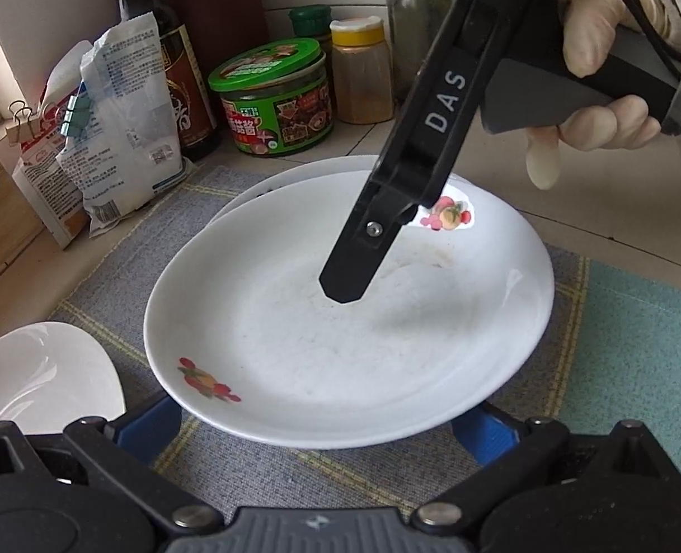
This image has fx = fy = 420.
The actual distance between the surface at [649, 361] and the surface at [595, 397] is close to 45 millimetres.
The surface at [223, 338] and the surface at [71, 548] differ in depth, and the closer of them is the surface at [71, 548].
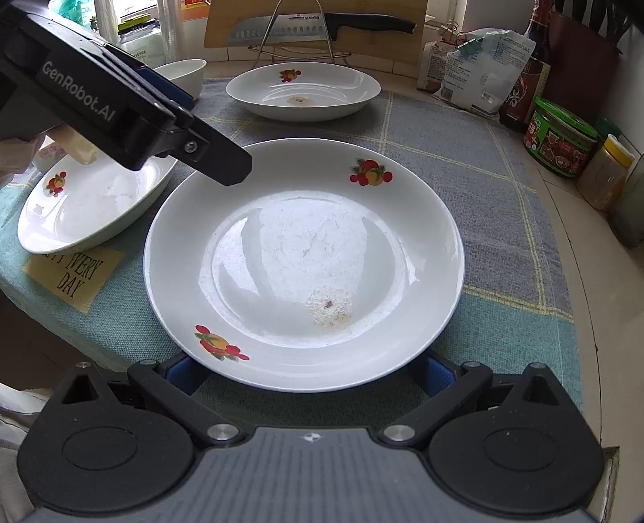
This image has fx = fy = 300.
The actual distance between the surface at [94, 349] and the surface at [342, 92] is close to 377 millimetres.
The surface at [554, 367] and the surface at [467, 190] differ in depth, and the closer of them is the surface at [554, 367].
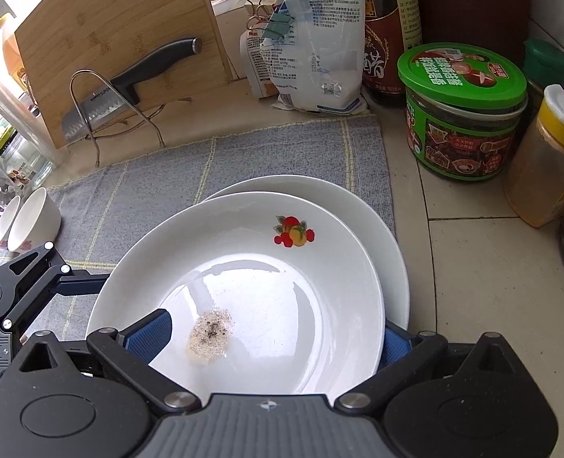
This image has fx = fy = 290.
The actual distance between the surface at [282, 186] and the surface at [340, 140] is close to 112 millimetres.
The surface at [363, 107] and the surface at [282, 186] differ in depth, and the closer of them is the surface at [282, 186].
